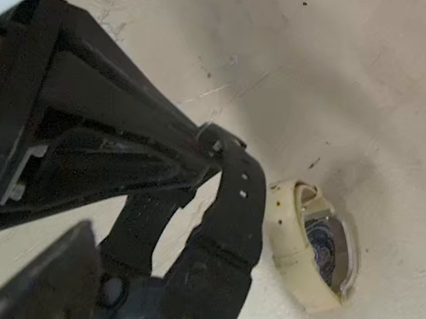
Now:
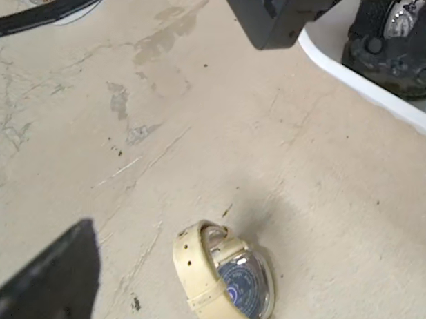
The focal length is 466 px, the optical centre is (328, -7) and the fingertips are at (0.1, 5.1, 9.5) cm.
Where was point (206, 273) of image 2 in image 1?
[296, 235]
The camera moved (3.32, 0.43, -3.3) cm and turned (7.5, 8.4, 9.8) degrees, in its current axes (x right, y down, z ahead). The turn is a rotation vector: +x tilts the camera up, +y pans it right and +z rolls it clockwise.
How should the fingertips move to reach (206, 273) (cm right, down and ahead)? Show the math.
Match in image 1: (296, 235)
Lens distortion: small
Without the rotation = (296, 235) rotated by (-7.5, -8.4, -9.8) degrees = (273, 331)
Parallax in x = 273 − 206 = 67 px
Pixels from centre = 273 − 328 = -55 px
Depth = (focal length × move right − pixels from centre × move ahead) ÷ parallax = (466 × 3.32 − (-55) × (-3.3)) ÷ 67 = (1547.12 − 181.5) ÷ 67 = 1365.62 ÷ 67 = 20.4 cm
Right of the camera ≈ -5.4 cm
Down from the camera ≈ 11.5 cm
From the fingertips = (right, down, depth) − fingertips = (-5.4, 11.5, 20.4) − (0.1, 5.1, 9.5) = (-5.5, 6.4, 10.9) cm
Is that point where the fingertips would close? no
